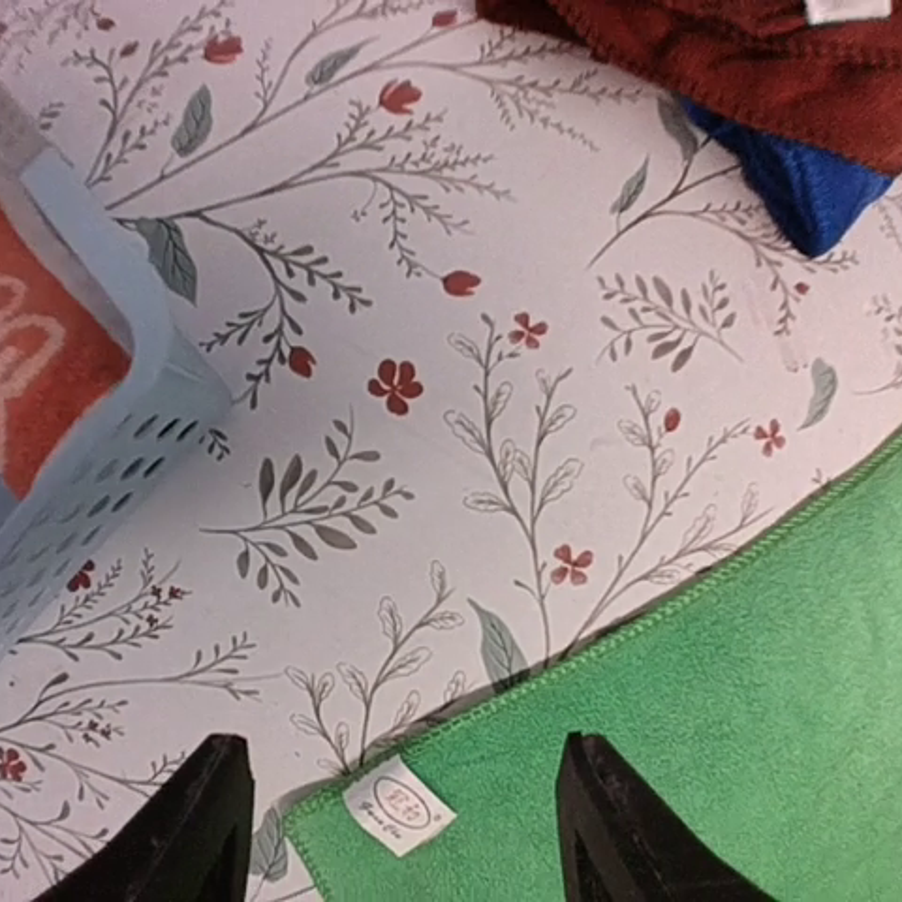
Question: For the next grasp on the green towel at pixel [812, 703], shift left or shift right?
Answer: Right, no doubt.

Question: i need the depth for the green towel
Use mm. Roughly is fine.
Answer: 190 millimeters or so.

